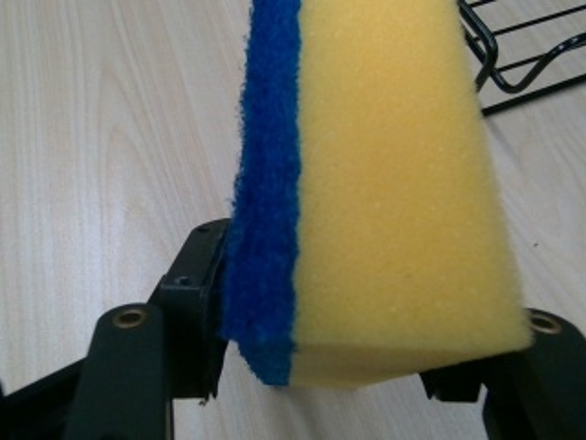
**Question:** Depth reading at the surface at (202, 327)?
**Answer:** 7 centimeters.

**Question:** From the camera's point of view, which is nearer: the surface at (26, 215) or the surface at (304, 407)?
**Answer:** The surface at (304, 407).

**Question:** i need the depth for the surface at (167, 61)
**Answer:** 21 centimeters.

**Question:** Camera-to-surface at (585, 253) range?
**Answer:** 17 centimeters.

**Question:** Which is the far one, the surface at (240, 417) or the surface at (222, 143)?
**Answer:** The surface at (222, 143).

